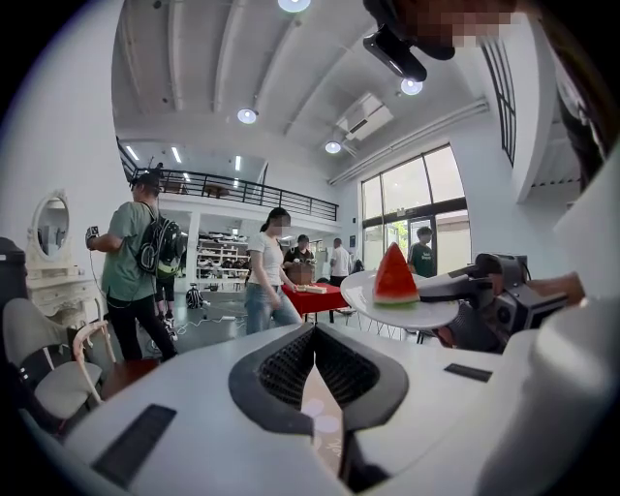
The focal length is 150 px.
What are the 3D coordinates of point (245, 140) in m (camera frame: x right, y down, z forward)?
(-2.229, -3.747, 4.115)

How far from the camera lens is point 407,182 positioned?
374.9 cm

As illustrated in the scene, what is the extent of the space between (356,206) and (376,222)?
95.2 cm

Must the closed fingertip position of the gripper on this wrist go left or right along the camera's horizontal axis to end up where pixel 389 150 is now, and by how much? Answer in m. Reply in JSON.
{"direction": "right", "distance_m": 2.371}

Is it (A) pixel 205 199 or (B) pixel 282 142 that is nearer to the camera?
(A) pixel 205 199

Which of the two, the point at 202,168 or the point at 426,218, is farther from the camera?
the point at 202,168

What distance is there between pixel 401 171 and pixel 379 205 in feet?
4.32

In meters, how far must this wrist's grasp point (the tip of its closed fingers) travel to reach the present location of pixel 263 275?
0.95

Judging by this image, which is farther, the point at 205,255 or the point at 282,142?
the point at 282,142

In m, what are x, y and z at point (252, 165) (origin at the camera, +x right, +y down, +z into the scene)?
(-2.357, -3.445, 5.235)

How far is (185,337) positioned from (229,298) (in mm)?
1935

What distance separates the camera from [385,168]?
4.25m

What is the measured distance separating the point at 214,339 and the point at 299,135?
616.9cm

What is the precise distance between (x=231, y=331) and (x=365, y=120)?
4922mm

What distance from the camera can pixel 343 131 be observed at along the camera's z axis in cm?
412.0

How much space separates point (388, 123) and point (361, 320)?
5.70m

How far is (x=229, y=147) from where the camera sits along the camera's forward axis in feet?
12.89

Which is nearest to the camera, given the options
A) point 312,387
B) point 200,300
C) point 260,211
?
point 312,387

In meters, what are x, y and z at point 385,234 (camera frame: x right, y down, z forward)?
(2.355, -0.500, 4.401)

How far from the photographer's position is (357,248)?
16.086 ft

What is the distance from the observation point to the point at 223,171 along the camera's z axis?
556.7 centimetres

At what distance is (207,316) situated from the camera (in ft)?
6.84

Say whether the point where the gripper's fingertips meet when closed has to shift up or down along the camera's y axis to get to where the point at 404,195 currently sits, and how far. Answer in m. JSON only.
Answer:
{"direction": "up", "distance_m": 1.714}

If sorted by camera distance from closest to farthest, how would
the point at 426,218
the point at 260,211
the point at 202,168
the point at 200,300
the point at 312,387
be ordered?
the point at 312,387, the point at 200,300, the point at 426,218, the point at 260,211, the point at 202,168

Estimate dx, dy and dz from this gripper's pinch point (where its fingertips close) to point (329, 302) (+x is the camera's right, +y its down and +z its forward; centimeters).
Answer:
(19.7, 51.4, 143.8)

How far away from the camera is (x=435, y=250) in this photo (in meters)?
3.04

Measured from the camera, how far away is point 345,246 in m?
5.38
